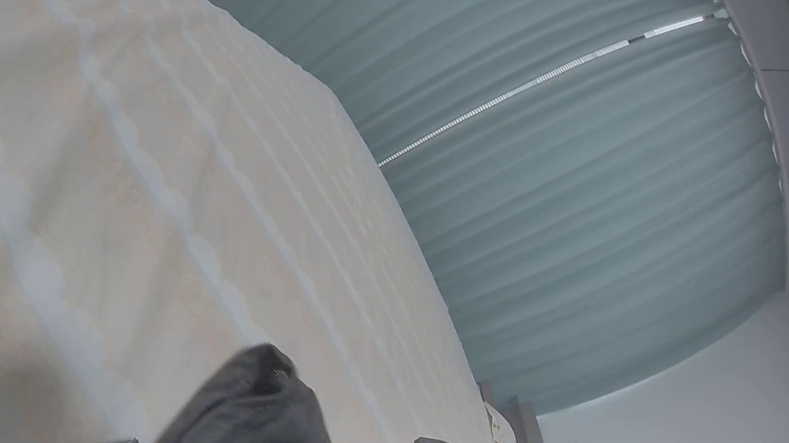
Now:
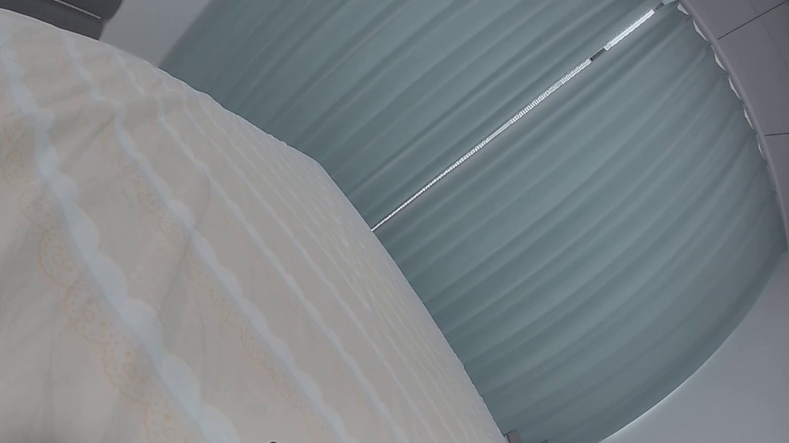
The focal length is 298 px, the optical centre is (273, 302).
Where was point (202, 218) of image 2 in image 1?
[222, 129]
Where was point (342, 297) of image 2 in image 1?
[341, 219]
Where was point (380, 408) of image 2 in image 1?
[365, 319]
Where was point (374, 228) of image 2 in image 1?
[379, 164]
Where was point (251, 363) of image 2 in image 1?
[261, 255]
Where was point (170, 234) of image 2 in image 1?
[196, 139]
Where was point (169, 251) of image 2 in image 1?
[196, 154]
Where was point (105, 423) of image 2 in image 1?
[149, 281]
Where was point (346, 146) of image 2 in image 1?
[362, 78]
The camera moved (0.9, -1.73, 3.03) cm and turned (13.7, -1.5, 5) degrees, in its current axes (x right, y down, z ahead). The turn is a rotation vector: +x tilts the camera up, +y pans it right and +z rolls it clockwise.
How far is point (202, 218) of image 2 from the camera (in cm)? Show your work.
In image 1: (222, 129)
Lens distortion: too large to triangulate
Depth ≈ 21.3 cm
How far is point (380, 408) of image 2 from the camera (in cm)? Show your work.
In image 1: (365, 319)
Lens distortion: too large to triangulate
Depth ≈ 25.4 cm
